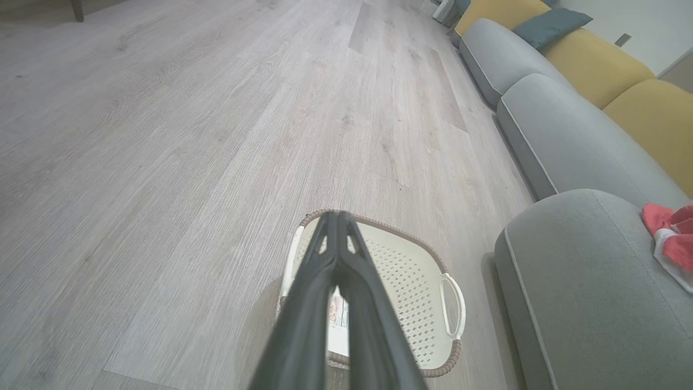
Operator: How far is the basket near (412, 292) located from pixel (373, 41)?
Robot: 1713 mm.
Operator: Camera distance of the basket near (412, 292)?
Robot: 545 mm.
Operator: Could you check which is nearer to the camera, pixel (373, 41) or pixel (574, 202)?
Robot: Pixel (574, 202).
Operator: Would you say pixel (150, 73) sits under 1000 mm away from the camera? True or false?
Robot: True.
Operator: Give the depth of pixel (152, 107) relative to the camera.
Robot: 669 mm.
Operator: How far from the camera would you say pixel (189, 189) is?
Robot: 570 mm.
